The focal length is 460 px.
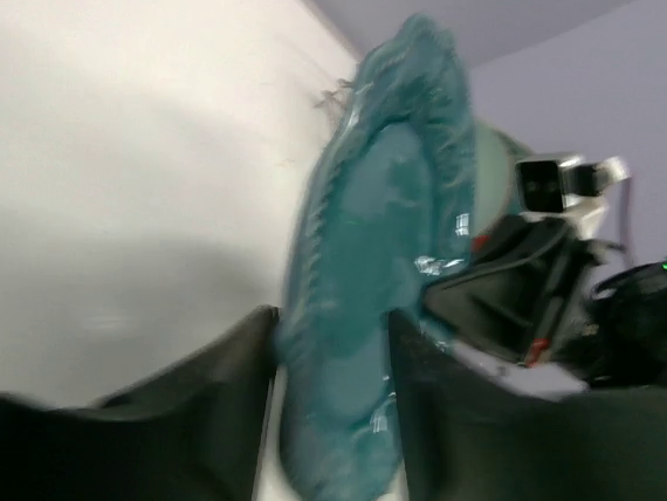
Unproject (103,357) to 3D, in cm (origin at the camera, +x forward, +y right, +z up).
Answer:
(25.7, -12.8, -6.0)

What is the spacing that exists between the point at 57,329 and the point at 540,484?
0.260 meters

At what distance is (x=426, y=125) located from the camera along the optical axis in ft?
0.673

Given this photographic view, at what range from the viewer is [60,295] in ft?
0.809

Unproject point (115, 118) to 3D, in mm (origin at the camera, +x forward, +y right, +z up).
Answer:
(310, -145, 88)

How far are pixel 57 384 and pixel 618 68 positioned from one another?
0.935 m

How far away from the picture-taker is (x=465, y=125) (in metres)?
0.222

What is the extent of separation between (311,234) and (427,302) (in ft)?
0.447

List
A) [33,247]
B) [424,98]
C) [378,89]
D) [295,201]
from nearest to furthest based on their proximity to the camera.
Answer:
1. [378,89]
2. [424,98]
3. [33,247]
4. [295,201]

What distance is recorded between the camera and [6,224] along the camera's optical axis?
0.766 feet

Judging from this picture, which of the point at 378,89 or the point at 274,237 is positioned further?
the point at 274,237

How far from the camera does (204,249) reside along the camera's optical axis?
1.151ft

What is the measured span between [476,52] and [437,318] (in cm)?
77.1

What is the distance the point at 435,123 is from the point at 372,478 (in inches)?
6.06

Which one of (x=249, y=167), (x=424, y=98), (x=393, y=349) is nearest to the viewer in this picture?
(x=393, y=349)

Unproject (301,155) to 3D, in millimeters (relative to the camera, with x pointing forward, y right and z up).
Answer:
(527, -36, 108)

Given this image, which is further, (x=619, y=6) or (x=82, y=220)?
(x=619, y=6)

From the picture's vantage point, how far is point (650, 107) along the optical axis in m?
0.756

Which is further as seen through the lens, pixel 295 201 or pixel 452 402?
pixel 295 201

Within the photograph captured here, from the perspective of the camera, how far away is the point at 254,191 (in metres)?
0.429

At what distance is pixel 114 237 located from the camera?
11.21 inches

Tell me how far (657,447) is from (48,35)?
0.350 m

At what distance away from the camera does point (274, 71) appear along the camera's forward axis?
20.60 inches
